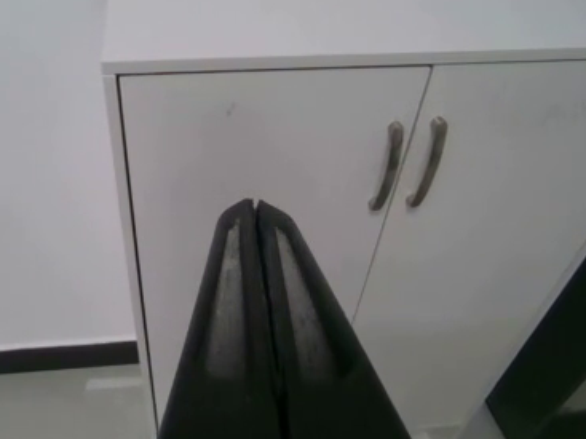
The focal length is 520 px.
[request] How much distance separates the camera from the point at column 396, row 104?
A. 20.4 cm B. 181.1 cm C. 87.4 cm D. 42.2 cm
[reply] D.
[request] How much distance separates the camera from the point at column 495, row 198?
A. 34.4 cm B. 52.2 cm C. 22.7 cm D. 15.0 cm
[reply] B.
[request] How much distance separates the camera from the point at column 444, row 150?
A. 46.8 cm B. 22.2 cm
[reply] A.
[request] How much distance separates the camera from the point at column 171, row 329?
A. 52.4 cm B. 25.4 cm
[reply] A.
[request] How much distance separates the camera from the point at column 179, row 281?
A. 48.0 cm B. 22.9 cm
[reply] A.
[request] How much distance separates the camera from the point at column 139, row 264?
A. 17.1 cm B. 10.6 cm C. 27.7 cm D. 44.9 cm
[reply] D.
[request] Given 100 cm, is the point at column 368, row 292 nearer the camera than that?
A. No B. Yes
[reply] B.
